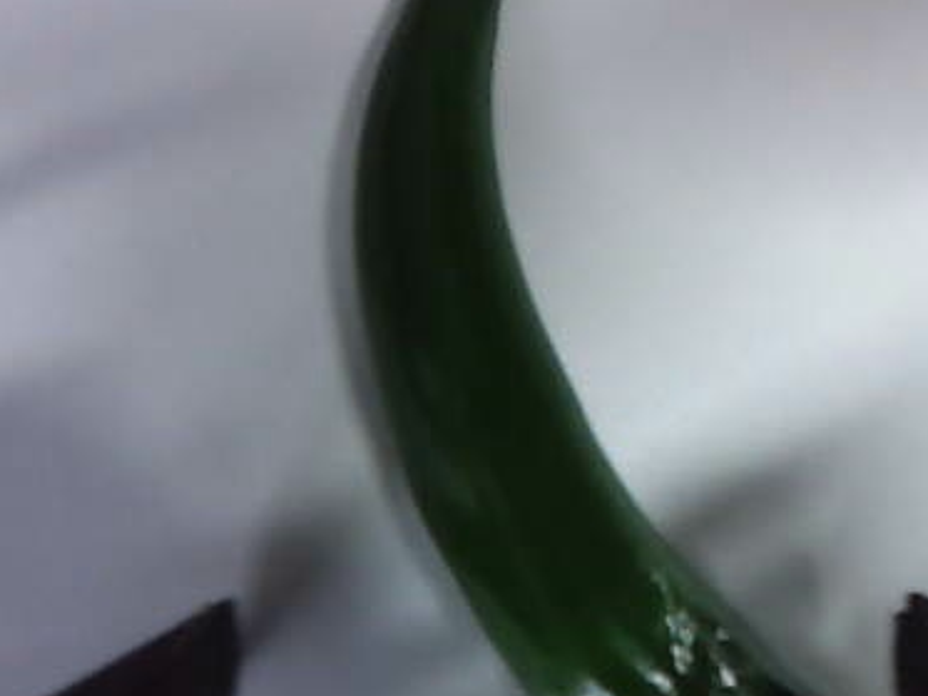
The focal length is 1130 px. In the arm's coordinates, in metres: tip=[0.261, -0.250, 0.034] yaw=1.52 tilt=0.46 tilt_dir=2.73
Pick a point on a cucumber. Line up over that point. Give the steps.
Cucumber: pixel (553, 558)
Spot straight below the gripper: (567, 637)
Gap right in the picture ≈ -0.004 m
Gap up in the picture ≈ 0.011 m
Picture right, in the arm's axes = (cos(yaw), sin(yaw)) = (cos(1.52), sin(1.52)) = (0.051, 0.999)
Picture up, in the arm's axes = (-sin(yaw), cos(yaw)) = (-0.999, 0.051)
Move = gap right * picture right + gap up * picture up = -0.004 * (0.051, 0.999) + 0.011 * (-0.999, 0.051) = (-0.011, -0.003) m
New position = tip + move = (0.261, -0.250) + (-0.011, -0.003) = (0.250, -0.253) m
Distance to move = sqrt((-0.011)^2 + (-0.003)^2) = 0.011 m
Lined up already (within 0.02 m)? 0.011 < 0.02, so yes
